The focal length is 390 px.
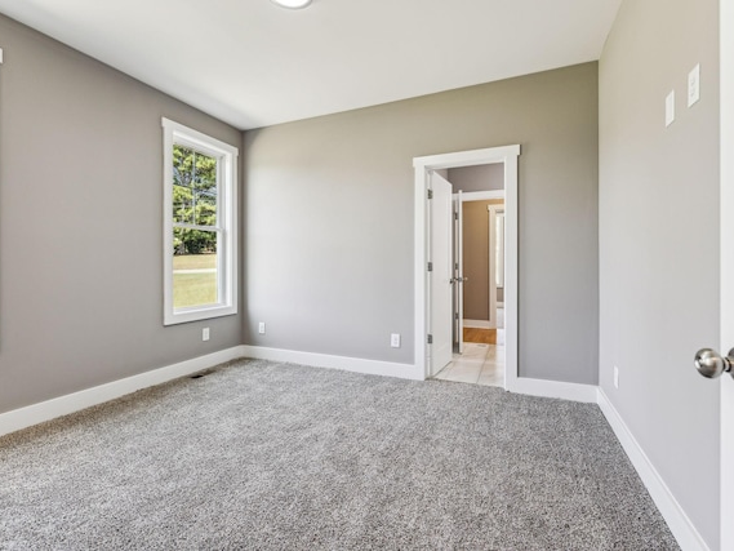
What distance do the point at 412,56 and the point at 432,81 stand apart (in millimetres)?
464

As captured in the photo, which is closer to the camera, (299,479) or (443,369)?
(299,479)

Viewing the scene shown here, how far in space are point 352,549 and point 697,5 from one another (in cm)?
229

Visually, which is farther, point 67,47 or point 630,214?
point 67,47

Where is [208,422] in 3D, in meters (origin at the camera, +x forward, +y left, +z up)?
(2.58, 1.05, -0.98)

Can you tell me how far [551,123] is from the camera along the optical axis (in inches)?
120

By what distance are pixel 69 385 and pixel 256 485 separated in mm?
1821

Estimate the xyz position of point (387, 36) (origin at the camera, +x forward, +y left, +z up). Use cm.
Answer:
(260, -14, 159)

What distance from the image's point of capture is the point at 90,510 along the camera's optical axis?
65.7 inches

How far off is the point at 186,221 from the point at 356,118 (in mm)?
1936

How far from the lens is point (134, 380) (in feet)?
10.4

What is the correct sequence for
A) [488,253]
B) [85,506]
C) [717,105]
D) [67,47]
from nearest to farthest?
1. [717,105]
2. [85,506]
3. [67,47]
4. [488,253]

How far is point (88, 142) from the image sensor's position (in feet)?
9.30

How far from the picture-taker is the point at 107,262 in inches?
118

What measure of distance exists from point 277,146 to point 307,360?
2.28 m

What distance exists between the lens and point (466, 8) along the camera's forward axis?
7.59ft

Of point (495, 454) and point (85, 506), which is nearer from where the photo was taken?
point (85, 506)

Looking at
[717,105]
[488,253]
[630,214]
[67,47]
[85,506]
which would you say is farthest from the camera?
[488,253]

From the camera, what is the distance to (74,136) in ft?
9.01

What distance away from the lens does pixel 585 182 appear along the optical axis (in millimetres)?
2945

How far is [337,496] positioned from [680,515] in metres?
1.35

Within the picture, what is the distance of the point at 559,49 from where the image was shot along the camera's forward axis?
2.76 meters

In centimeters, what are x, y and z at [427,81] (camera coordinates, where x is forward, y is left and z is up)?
(324, -50, 160)
